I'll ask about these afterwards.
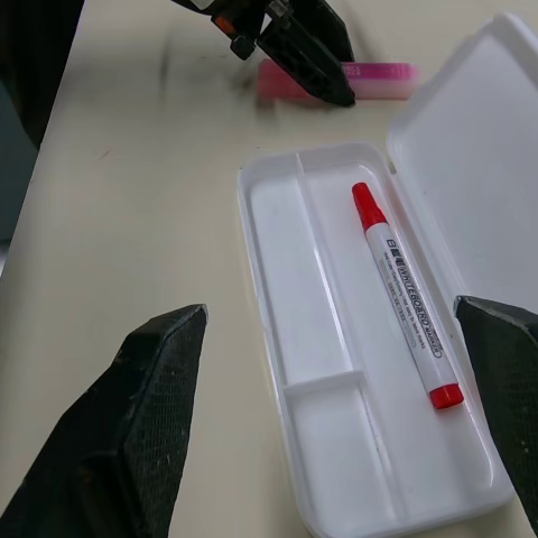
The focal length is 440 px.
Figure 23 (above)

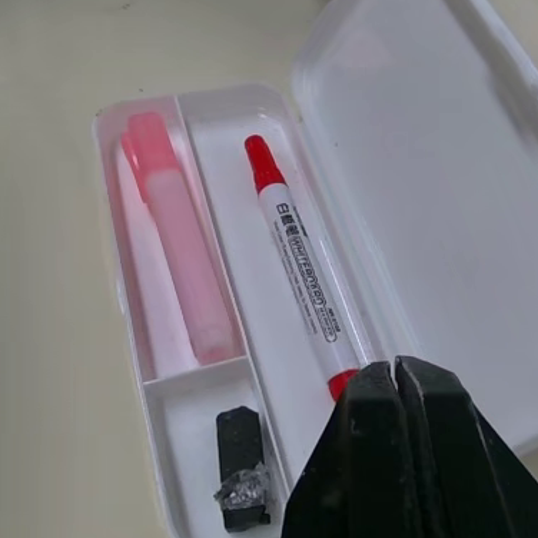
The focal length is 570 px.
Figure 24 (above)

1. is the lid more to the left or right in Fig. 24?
Right.
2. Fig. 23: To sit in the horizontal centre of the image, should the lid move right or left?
Left.
